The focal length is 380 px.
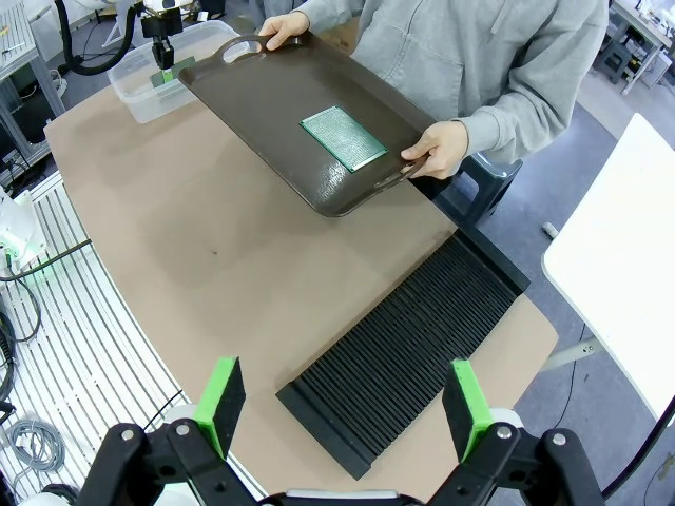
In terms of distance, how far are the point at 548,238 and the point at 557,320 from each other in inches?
18.03

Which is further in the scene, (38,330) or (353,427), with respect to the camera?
(38,330)

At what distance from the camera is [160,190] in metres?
0.703

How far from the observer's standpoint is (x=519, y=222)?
6.080ft

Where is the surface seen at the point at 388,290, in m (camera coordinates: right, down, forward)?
(0.092, 0.052, 0.680)

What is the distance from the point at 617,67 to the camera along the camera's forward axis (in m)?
2.650

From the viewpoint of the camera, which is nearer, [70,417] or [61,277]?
[70,417]

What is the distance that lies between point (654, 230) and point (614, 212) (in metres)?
0.194

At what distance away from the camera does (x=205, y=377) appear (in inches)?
22.50

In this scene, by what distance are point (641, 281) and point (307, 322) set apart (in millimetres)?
856

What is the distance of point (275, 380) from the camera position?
588 millimetres

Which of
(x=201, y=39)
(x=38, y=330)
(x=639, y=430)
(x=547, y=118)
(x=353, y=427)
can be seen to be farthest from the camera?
(x=639, y=430)

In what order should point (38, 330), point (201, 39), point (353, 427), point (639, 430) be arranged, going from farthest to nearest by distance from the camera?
point (639, 430) > point (201, 39) > point (38, 330) > point (353, 427)

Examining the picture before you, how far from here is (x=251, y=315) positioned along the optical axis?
2.055 feet

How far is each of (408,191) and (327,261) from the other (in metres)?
0.245

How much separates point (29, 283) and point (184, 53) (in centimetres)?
71.0

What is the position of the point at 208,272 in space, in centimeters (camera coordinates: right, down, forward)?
(-22.9, 1.9, 64.8)

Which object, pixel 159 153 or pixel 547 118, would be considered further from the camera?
pixel 159 153

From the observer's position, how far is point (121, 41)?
2020mm

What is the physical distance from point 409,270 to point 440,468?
0.363 meters

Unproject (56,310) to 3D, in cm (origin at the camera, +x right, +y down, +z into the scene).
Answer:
(-64.0, 11.1, 69.3)

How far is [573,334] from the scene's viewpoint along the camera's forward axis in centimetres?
163.1

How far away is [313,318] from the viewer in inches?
25.19
